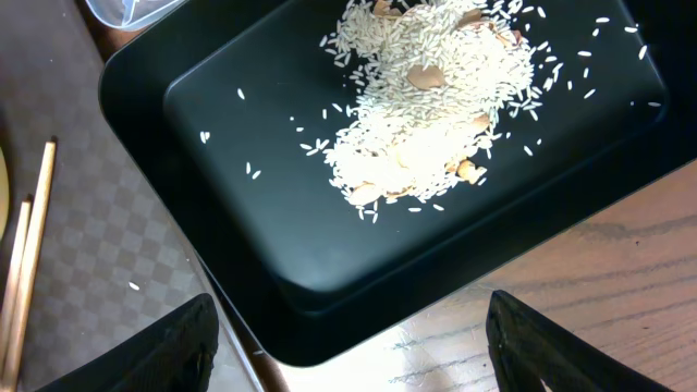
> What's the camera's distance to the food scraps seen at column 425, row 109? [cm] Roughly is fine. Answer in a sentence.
The depth is 19 centimetres.
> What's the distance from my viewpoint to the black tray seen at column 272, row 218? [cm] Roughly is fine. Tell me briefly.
About 22 centimetres from the camera.
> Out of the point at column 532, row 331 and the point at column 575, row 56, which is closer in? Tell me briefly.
The point at column 532, row 331, I think.
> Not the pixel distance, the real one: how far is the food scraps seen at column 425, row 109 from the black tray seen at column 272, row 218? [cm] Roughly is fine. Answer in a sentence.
It comes to 11 centimetres.
